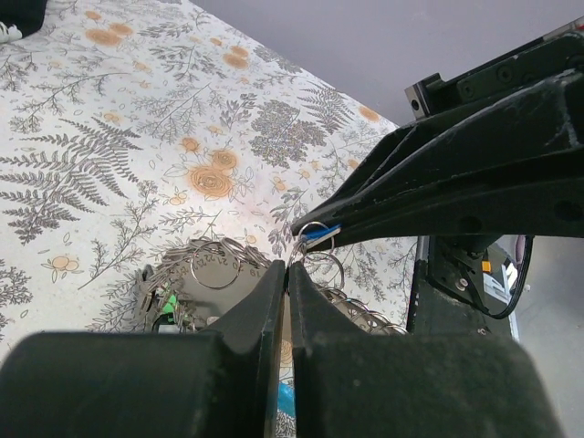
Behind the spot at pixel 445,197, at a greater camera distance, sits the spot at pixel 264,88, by 38.7cm.
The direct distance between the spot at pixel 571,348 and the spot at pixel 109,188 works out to 51.8cm.
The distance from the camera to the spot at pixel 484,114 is 11.5cm.
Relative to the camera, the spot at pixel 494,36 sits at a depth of 55.2cm.
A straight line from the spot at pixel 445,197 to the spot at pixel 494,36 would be 56.6cm long.
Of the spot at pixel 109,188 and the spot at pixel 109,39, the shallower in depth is the spot at pixel 109,188.
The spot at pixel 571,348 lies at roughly 40.4cm from the camera.
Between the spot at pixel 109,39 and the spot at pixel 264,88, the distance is 20.9cm.
